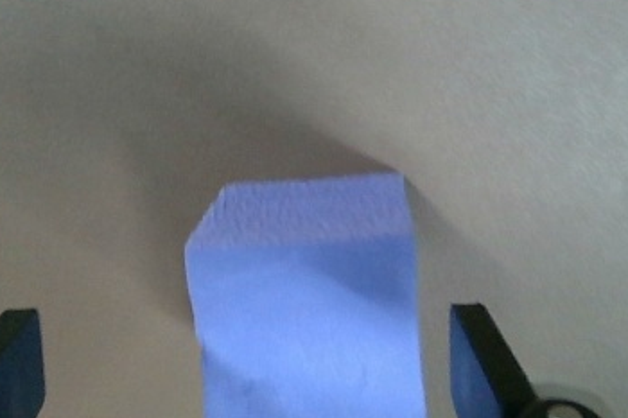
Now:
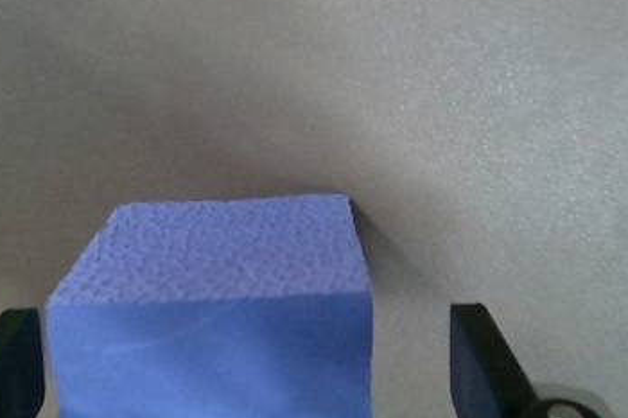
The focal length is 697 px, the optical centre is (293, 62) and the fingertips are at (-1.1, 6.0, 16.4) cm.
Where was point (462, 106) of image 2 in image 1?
[487, 98]
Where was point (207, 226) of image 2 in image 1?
[293, 198]
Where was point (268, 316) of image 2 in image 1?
[340, 255]
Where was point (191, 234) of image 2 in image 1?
[281, 202]
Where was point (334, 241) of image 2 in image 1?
[388, 204]
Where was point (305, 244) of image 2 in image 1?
[367, 207]
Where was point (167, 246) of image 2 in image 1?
[264, 210]
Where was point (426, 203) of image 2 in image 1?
[463, 177]
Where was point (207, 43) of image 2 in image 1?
[283, 59]
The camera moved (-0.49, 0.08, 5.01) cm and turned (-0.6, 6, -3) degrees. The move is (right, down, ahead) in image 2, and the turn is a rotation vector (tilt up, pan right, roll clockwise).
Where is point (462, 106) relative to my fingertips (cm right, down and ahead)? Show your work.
In image 1: (487, 98)
Lens distortion: small
With the camera's turn undone = (487, 98) rotated by (0.6, -6, 3) degrees = (408, 98)
Disparity in x = 408 - 462 = -54 px
Pixels from centre = 408 - 293 = 115 px
Depth = (focal length * move right - pixels from centre * move ahead) / disparity = (697 * (-0.49) - 115 * 5.01) / (-54) = (-341.53 - 576.15) / (-54) = -917.68 / (-54) = 17.0 cm
Right of the camera = (x - centre x) * depth / focal length = (462 - 293) * 17.0 / 697 = 4.1 cm
Down from the camera = (y - centre y) * depth / focal length = (106 - 62) * 17.0 / 697 = 1.1 cm
From the fingertips = (right, down, depth) - fingertips = (4.1, 1.1, 17.0) - (-1.1, 6.0, 16.4) = (5.2, -4.9, 0.6) cm
Is that point where the fingertips would close? no
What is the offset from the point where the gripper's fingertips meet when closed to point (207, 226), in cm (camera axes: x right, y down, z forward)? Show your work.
In image 1: (293, 198)
Lens distortion: small
With the camera's turn undone = (293, 198) rotated by (0.6, -6, 3) degrees = (213, 189)
Disparity in y = 189 - 226 = -37 px
Pixels from centre = 189 - 62 = 127 px
Depth = (focal length * move down - pixels from centre * move ahead) / disparity = (697 * 0.08 - 127 * 5.01) / (-37) = (55.76 - 636.27) / (-37) = -580.51 / (-37) = 15.7 cm
Right of the camera = (x - centre x) * depth / focal length = (207 - 293) * 15.7 / 697 = -1.9 cm
Down from the camera = (y - centre y) * depth / focal length = (226 - 62) * 15.7 / 697 = 3.7 cm
From the fingertips = (right, down, depth) - fingertips = (-1.9, 3.7, 15.7) - (-1.1, 6.0, 16.4) = (-0.8, -2.3, -0.7) cm
Is that point where the fingertips would close? no
